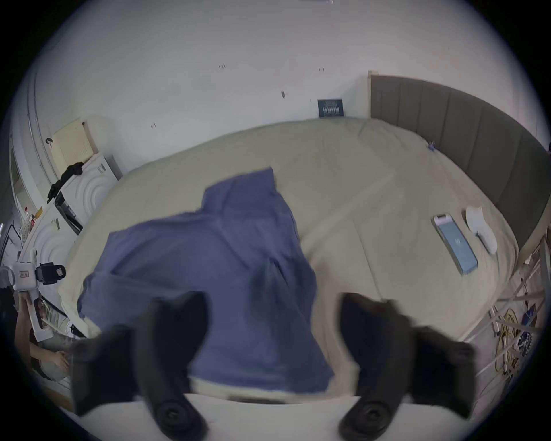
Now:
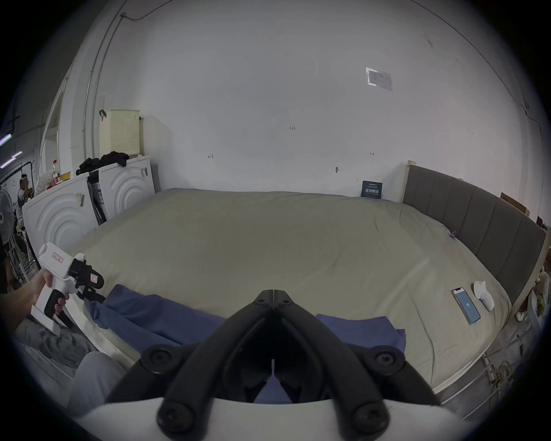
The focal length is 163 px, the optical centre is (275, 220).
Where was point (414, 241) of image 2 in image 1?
[374, 154]
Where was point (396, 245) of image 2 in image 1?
[346, 161]
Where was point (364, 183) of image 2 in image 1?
[320, 102]
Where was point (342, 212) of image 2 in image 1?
[286, 137]
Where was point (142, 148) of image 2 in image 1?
[94, 147]
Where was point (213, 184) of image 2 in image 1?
[164, 150]
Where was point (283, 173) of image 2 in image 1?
[226, 115]
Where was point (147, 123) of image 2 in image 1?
[91, 123]
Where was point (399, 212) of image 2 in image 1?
[361, 126]
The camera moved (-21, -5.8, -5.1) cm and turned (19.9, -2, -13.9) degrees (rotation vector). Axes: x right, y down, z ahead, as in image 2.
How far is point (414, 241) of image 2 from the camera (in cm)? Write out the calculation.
In image 1: (374, 154)
Lens distortion: too large to triangulate
Depth by eye: about 50.9 cm
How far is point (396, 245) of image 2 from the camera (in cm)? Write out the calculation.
In image 1: (346, 161)
Lens distortion: too large to triangulate
Depth by eye: about 50.0 cm
